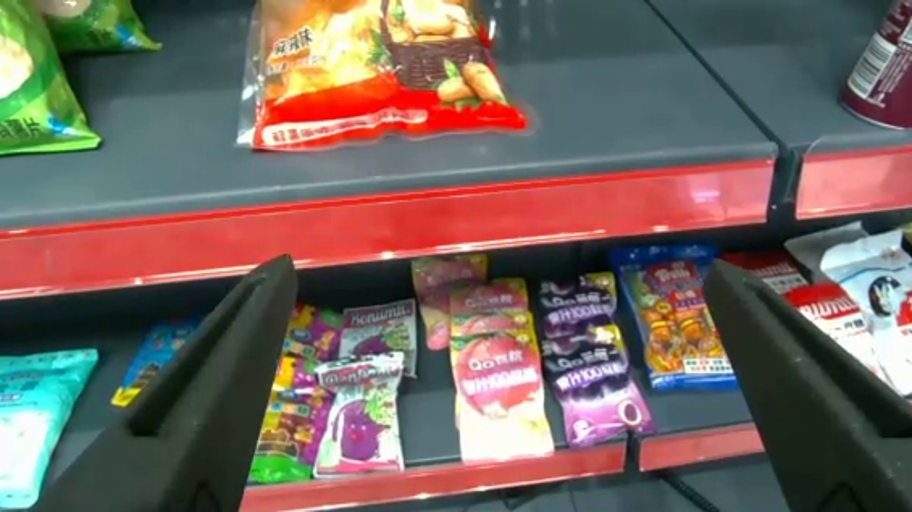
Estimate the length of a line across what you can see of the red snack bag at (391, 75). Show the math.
Physical span ≈ 14.9 cm
Edge pixels: (260, 75), (494, 75)
Span in the image = 494 − 260 = 234 px
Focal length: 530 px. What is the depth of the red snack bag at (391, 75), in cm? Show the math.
Distance from the camera = focal length × physical span / span in the image = 530 × 14.9 / 234 = 33.7 cm
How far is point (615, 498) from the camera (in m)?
0.976
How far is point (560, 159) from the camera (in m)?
0.319
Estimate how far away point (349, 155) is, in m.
0.325
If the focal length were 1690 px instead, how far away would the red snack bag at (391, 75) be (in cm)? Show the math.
Distance from the camera = focal length × physical span / span in the image = 1690 × 14.9 / 234 = 107.6 cm
